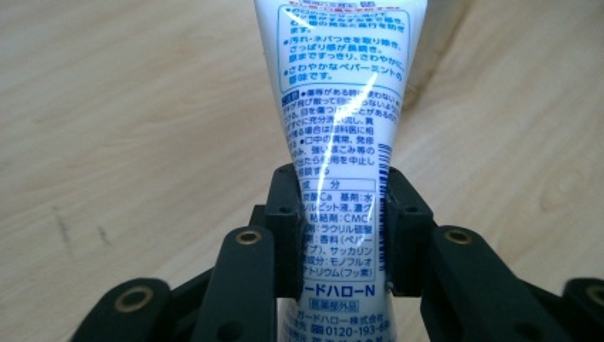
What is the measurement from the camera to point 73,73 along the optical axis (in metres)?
0.261

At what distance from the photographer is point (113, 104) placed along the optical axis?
0.246m

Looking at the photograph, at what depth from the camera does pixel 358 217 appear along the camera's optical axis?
8.4 centimetres

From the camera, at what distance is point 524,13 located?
289 mm

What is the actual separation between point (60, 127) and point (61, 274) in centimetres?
11.5

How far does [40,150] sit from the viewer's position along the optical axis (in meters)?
0.228

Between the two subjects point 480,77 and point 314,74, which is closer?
point 314,74

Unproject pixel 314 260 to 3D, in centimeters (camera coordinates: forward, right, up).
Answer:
(8.3, 0.3, -2.4)

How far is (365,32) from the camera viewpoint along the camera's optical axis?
0.088m

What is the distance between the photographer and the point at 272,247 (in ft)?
0.226

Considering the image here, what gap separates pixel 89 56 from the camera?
269 mm

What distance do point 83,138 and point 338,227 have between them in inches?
9.18

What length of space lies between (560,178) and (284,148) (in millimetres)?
196

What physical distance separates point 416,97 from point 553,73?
0.126m

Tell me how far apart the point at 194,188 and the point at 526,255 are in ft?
0.721

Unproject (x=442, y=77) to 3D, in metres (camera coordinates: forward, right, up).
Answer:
(0.255, 0.116, 0.078)

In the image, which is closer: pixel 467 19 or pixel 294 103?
pixel 294 103

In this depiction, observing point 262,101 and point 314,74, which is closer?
point 314,74

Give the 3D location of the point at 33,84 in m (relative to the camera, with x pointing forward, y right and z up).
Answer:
(0.255, -0.224, 0.072)

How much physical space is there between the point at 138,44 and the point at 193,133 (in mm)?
113

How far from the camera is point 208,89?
251 millimetres

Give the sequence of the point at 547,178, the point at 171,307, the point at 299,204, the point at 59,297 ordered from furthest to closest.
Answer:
1. the point at 547,178
2. the point at 59,297
3. the point at 299,204
4. the point at 171,307

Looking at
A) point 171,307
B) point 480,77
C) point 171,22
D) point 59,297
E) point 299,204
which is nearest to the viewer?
point 171,307
